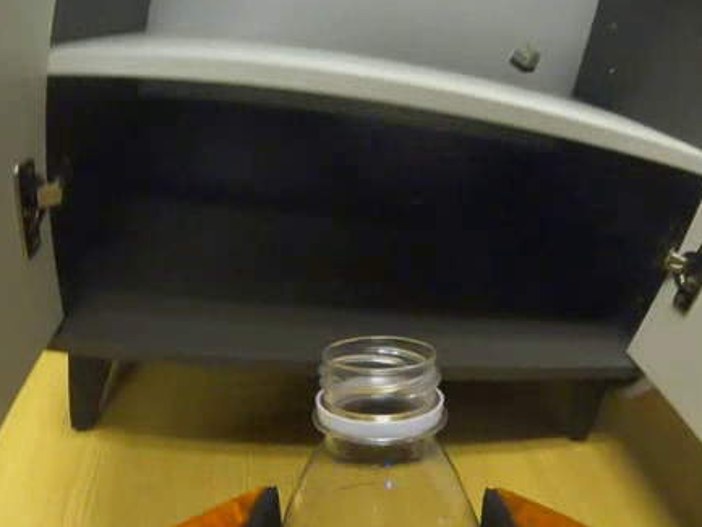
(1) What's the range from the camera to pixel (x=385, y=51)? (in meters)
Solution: 0.485
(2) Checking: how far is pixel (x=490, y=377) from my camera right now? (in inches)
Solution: 12.8
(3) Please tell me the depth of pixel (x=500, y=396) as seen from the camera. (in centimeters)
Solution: 45.0
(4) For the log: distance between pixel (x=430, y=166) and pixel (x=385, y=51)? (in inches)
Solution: 5.8
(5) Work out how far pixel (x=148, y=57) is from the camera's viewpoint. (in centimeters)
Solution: 23.0
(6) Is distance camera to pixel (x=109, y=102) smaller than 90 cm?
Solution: yep
